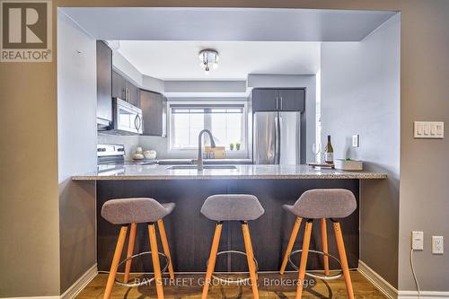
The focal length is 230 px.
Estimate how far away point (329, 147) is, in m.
2.285
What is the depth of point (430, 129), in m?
1.612
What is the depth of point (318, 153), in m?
2.442
